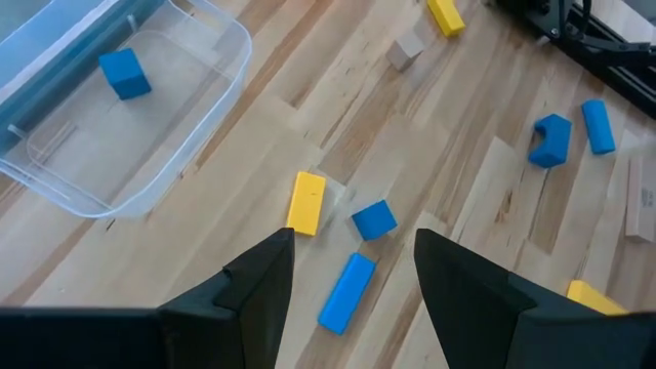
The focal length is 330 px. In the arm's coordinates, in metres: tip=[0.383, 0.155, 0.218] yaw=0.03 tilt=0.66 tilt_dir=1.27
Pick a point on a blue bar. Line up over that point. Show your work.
Blue bar: pixel (346, 292)
Going straight down, the gripper lands at: (284, 269)
Gap right in the image ≈ 0.058 m
Gap up in the image ≈ -0.022 m
Image right, in the arm's axes = (cos(yaw), sin(yaw)) = (cos(0.03), sin(0.03)) = (1.000, 0.030)
Image up, in the arm's axes = (-sin(yaw), cos(yaw)) = (-0.030, 1.000)
Move = gap right × image right + gap up × image up = 0.058 × (1.000, 0.030) + (-0.022) × (-0.030, 1.000) = (0.059, -0.020) m
Target = tip + move = (0.383, 0.155) + (0.059, -0.020) = (0.442, 0.135) m
Distance to move = √(0.059² + (-0.020)²) = 0.062 m
Lined up to begin with (within 0.02 m)? 0.062 ≥ 0.02, so no
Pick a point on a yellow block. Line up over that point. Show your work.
Yellow block: pixel (306, 201)
Going straight down, the gripper lands at: (284, 269)
Gap right in the image ≈ 0.018 m
Gap up in the image ≈ 0.065 m
Image right, in the arm's axes = (cos(yaw), sin(yaw)) = (cos(0.03), sin(0.03)) = (1.000, 0.030)
Image up, in the arm's axes = (-sin(yaw), cos(yaw)) = (-0.030, 1.000)
Move = gap right × image right + gap up × image up = 0.018 × (1.000, 0.030) + 0.065 × (-0.030, 1.000) = (0.016, 0.066) m
Target = tip + move = (0.383, 0.155) + (0.016, 0.066) = (0.399, 0.221) m
Distance to move = √(0.016² + 0.066²) = 0.068 m
Lined up to begin with (within 0.02 m)? 0.068 ≥ 0.02, so no
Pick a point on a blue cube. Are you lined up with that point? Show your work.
Blue cube: pixel (374, 219)
Going straight down, the gripper lands at: (284, 269)
Gap right in the image ≈ 0.083 m
Gap up in the image ≈ 0.048 m
Image right, in the arm's axes = (cos(yaw), sin(yaw)) = (cos(0.03), sin(0.03)) = (1.000, 0.030)
Image up, in the arm's axes = (-sin(yaw), cos(yaw)) = (-0.030, 1.000)
Move = gap right × image right + gap up × image up = 0.083 × (1.000, 0.030) + 0.048 × (-0.030, 1.000) = (0.082, 0.050) m
Target = tip + move = (0.383, 0.155) + (0.082, 0.050) = (0.465, 0.205) m
Distance to move = √(0.082² + 0.050²) = 0.096 m
Lined up (within 0.02 m)? 0.096 ≥ 0.02, so no
